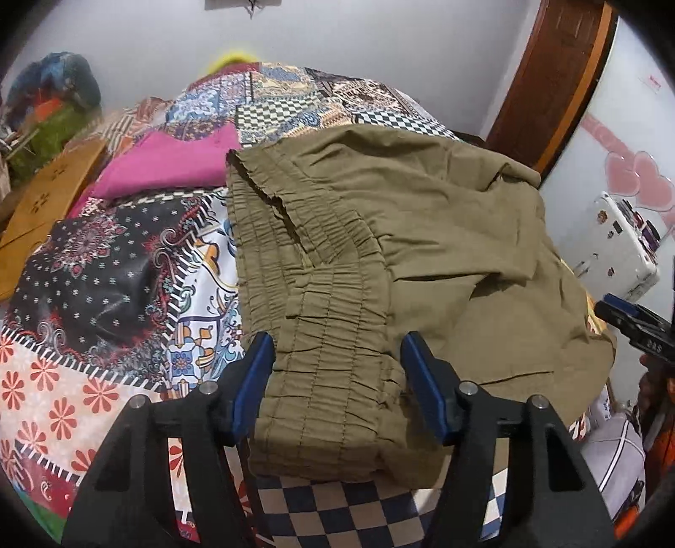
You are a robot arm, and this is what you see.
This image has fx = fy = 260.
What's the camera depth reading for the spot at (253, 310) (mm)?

155 millimeters

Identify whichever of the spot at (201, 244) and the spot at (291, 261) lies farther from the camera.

the spot at (201, 244)

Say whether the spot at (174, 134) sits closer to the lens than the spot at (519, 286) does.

no

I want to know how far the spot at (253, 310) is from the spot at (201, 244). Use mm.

144 millimeters

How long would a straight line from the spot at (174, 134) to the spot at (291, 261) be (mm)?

475 millimeters

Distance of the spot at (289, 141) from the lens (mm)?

297 millimeters

